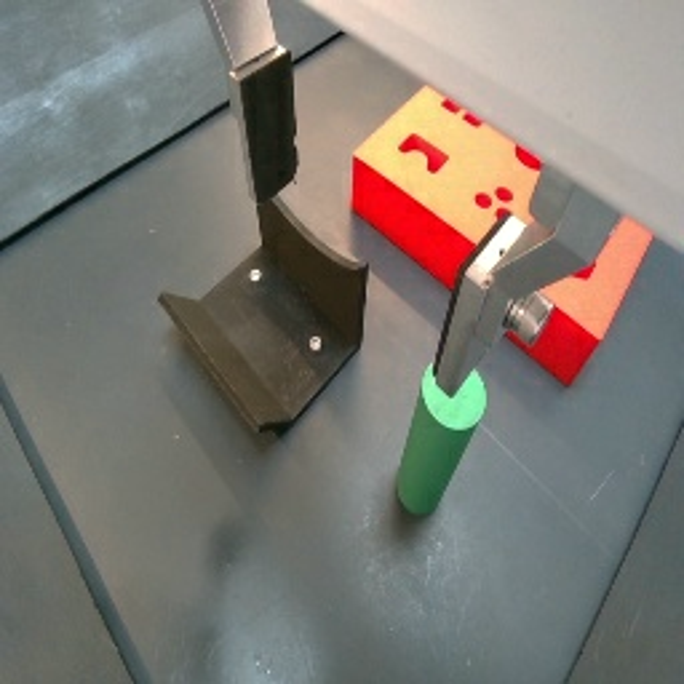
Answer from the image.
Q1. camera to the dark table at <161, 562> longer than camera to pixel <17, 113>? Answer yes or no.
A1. No

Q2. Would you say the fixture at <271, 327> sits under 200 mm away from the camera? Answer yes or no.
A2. No

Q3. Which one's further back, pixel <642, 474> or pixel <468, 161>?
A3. pixel <468, 161>

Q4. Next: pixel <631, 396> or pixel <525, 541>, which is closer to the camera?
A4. pixel <525, 541>

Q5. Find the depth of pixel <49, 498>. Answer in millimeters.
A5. 285

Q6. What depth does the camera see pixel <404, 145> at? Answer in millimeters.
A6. 385

